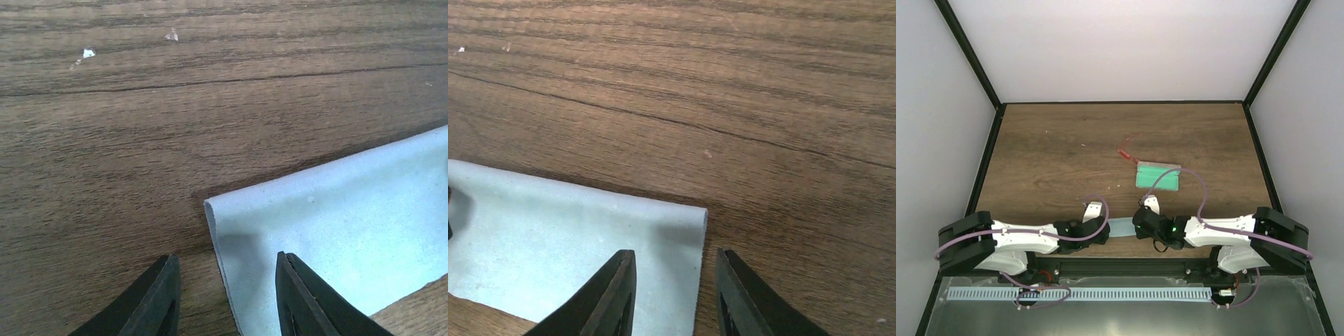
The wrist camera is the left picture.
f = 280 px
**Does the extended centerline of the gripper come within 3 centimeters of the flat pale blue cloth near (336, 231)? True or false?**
false

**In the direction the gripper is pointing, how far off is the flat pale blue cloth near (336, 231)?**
The fingertips would come level with the flat pale blue cloth near (336, 231) after a forward move of 22 millimeters.

